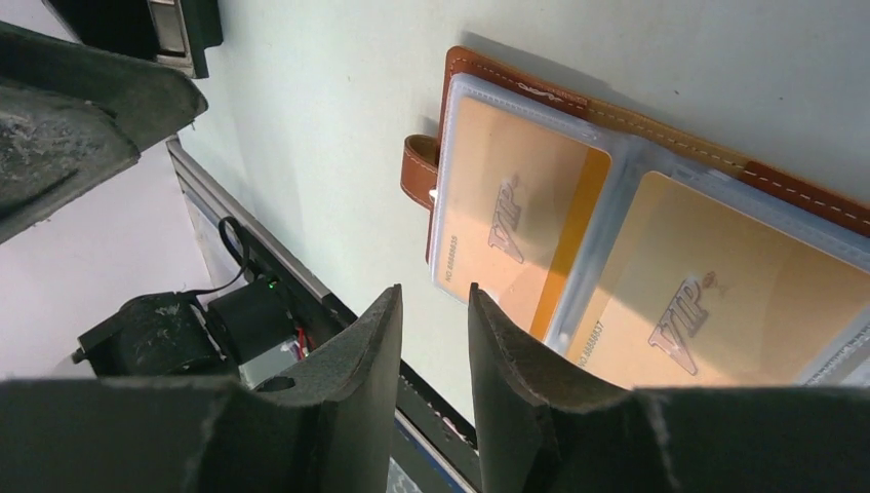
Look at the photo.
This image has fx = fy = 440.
Q1. Check which is nearer my gripper tips — the brown cover at (846, 213) or the orange-tan card at (526, 175).
A1. orange-tan card

